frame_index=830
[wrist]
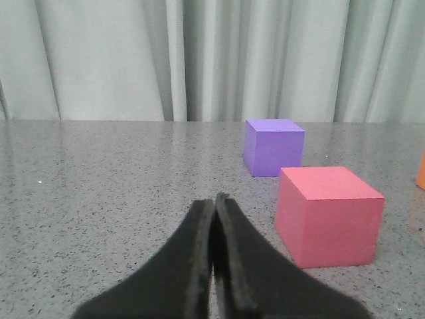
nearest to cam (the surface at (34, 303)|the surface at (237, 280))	The surface at (237, 280)
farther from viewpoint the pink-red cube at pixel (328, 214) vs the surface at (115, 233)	The surface at (115, 233)
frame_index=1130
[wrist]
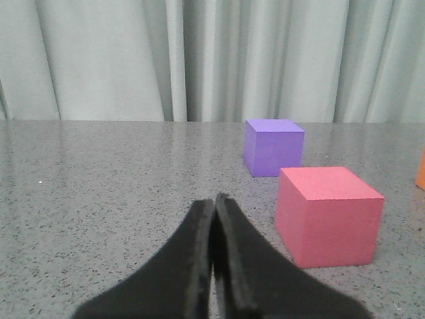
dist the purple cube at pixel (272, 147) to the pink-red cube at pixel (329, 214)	0.167 meters
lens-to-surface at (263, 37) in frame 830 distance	0.616 meters
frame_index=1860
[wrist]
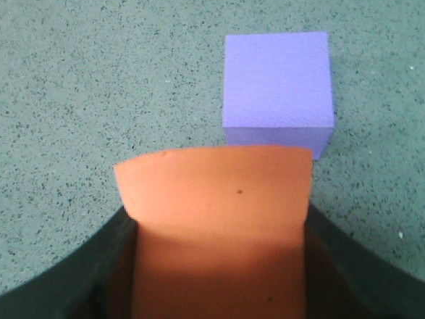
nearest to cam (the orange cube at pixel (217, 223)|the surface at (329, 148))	The orange cube at pixel (217, 223)
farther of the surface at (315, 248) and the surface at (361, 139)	The surface at (361, 139)
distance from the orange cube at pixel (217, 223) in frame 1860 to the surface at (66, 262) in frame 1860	0.038 meters
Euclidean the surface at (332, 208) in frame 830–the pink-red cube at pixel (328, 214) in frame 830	0.005 meters
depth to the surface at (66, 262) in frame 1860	0.081 meters
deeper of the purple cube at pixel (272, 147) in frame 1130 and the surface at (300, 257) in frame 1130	The purple cube at pixel (272, 147) in frame 1130
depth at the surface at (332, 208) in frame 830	0.235 meters
